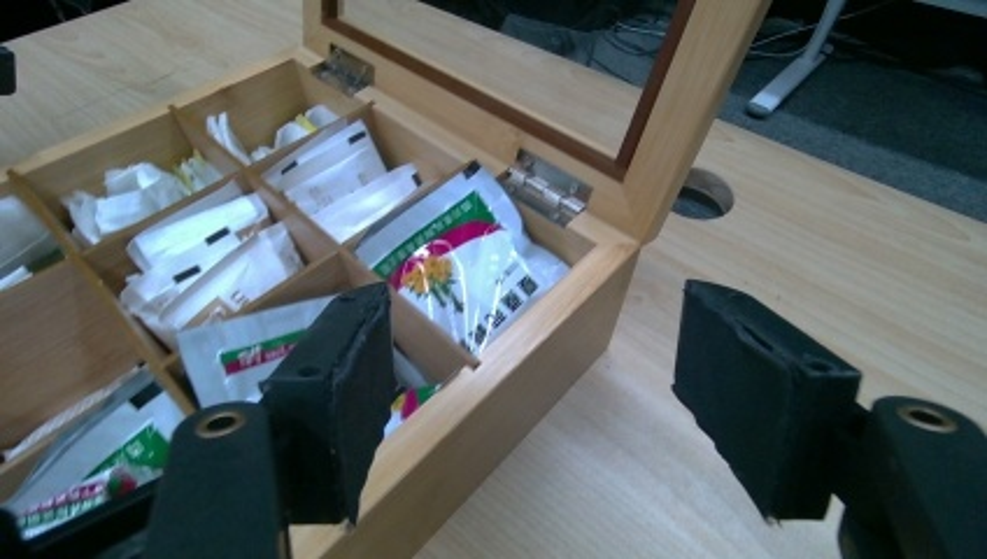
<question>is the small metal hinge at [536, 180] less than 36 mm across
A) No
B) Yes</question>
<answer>B</answer>
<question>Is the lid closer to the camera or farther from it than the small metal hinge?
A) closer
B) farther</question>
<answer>B</answer>
